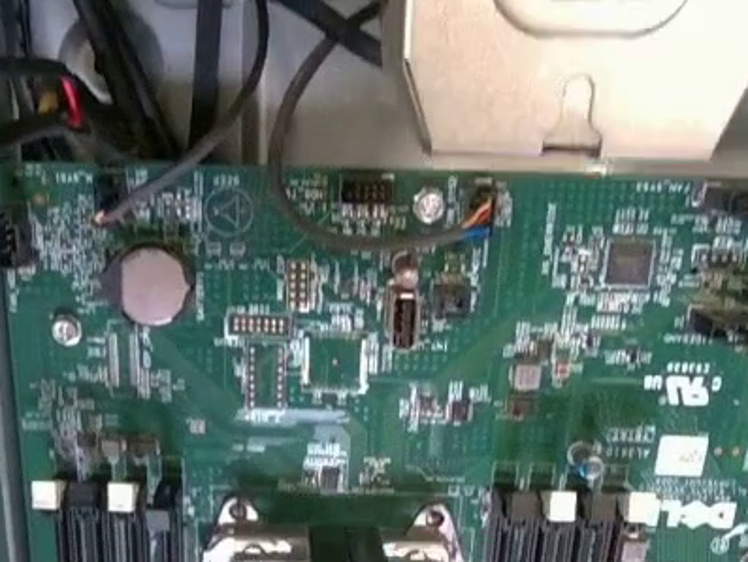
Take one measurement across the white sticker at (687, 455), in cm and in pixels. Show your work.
Physical span ≈ 1.3 cm
Endpoints: (657, 454), (704, 457)
Apparent span = √((704 - 657)² + (457 - 454)²) = 47 px
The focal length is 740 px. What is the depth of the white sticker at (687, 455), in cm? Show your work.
Depth = focal length · physical span / apparent span = 740 · 1.3 / 47 = 20.5 cm
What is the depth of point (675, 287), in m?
0.188
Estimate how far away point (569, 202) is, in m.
0.183
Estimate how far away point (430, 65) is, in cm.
9.9
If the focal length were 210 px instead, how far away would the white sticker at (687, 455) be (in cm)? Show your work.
Depth = focal length · physical span / apparent span = 210 · 1.3 / 47 = 5.8 cm
